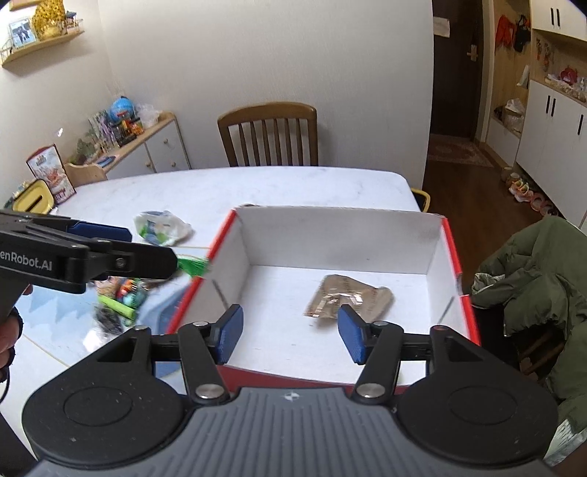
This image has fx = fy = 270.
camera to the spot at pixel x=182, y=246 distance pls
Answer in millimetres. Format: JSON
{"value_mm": 490}

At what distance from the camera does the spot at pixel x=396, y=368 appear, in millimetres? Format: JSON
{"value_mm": 65}

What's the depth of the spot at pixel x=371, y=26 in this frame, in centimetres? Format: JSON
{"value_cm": 85.3}

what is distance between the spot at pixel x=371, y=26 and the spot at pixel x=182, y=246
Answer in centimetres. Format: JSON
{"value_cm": 113.2}

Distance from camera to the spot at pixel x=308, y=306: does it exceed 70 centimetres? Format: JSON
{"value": false}

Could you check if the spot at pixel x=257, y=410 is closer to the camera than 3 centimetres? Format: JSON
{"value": false}

